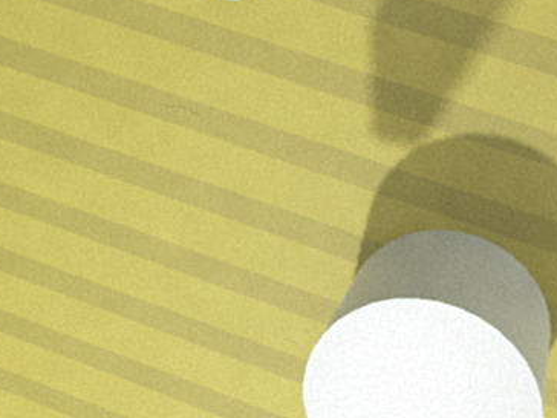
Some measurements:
Which is closer to the camera if you compare the cylinder at (433, 371) and pixel (302, 247)? Use a full sentence.
Answer: Checking the cylinder at (433, 371) against pixel (302, 247), the one with less depth is the cylinder at (433, 371).
Please determine how far apart the cylinder at (433, 371) and pixel (91, 372) are. Measure in mm. Use a full sentence.
Answer: The 3D distance between the cylinder at (433, 371) and pixel (91, 372) comes to 103 millimeters.
Along the viewing direction, how far away is pixel (91, 372) in mm? Use a full sentence.
Answer: Pixel (91, 372) sits 231 millimeters from the camera.
For this photo, is pixel (169, 72) or pixel (441, 282) closer to the camera? Use a full sentence.
Answer: Comparing how far pixel (169, 72) and pixel (441, 282) are from the camera, the nearer is pixel (441, 282).
quick q: pixel (427, 392) under 100 millimeters from the cam?
Answer: no
